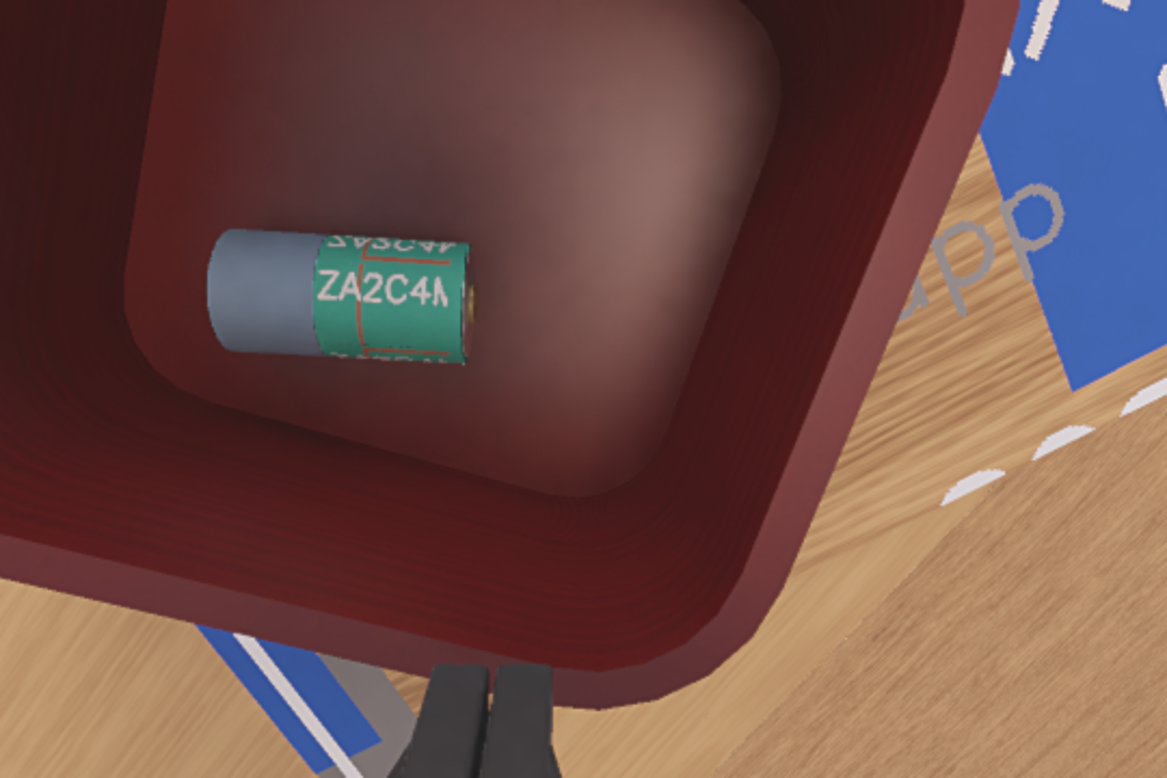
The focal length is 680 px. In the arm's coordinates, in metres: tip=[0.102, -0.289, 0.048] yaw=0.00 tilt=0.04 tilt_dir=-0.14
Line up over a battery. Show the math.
Battery: pixel (342, 297)
Going straight down, the gripper lands at: (516, 482)
Offset right in the picture ≈ -0.032 m
Offset up in the picture ≈ 0.050 m
Picture right, in the arm's axes = (cos(yaw), sin(yaw)) = (cos(0.00), sin(0.00)) = (1.000, 0.000)
Picture up, in the arm's axes = (-sin(yaw), cos(yaw)) = (0.000, 1.000)
Move = offset right × picture right + offset up × picture up = -0.032 × (1.000, 0.000) + 0.050 × (0.000, 1.000) = (-0.032, 0.050) m
Target = tip + move = (0.102, -0.289) + (-0.032, 0.050) = (0.070, -0.239) m
Length of the move = √((-0.032)² + 0.050²) = 0.059 m
Already lined up (within 0.02 m)? 0.059 ≥ 0.02, so no
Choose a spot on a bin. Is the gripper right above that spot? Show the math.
Bin: pixel (387, 500)
Going straight down, the gripper lands at: (516, 482)
Offset right in the picture ≈ -0.026 m
Offset up in the picture ≈ 0.007 m (measured parallel to the ground, though from here the point appears below the landing spot)
Picture right, in the arm's axes = (cos(yaw), sin(yaw)) = (cos(0.00), sin(0.00)) = (1.000, 0.000)
Picture up, in the arm's axes = (-sin(yaw), cos(yaw)) = (0.000, 1.000)
Move = offset right × picture right + offset up × picture up = -0.026 × (1.000, 0.000) + 0.007 × (0.000, 1.000) = (-0.026, 0.007) m
Target = tip + move = (0.102, -0.289) + (-0.026, 0.007) = (0.076, -0.282) m
Length of the move = √((-0.026)² + 0.007²) = 0.027 m
Lined up (within 0.02 m)? 0.027 ≥ 0.02, so no
